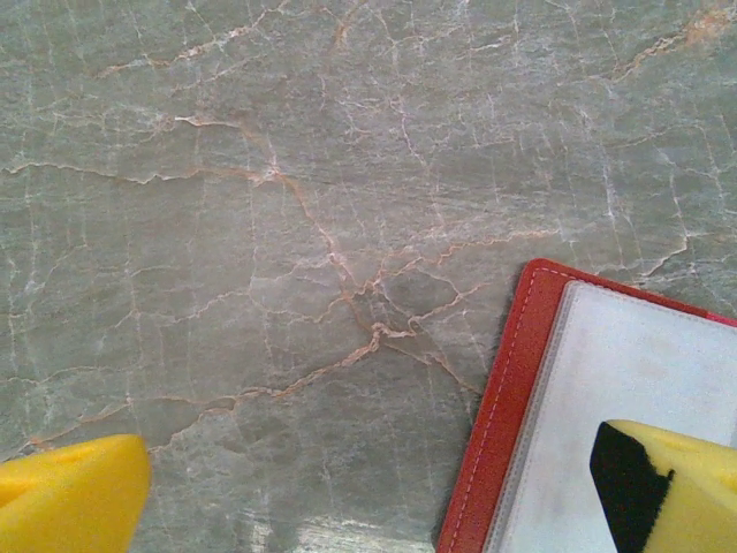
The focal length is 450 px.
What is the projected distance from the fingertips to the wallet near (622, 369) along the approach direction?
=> approx. 5 cm
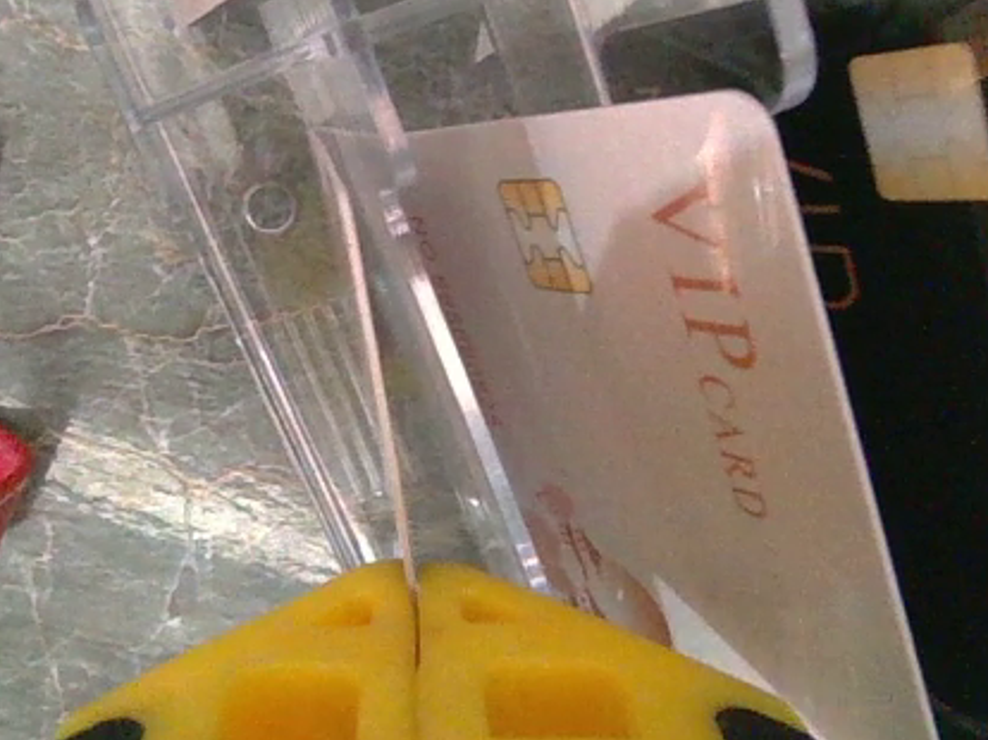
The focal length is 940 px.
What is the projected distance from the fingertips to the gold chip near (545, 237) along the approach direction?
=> approx. 1 cm
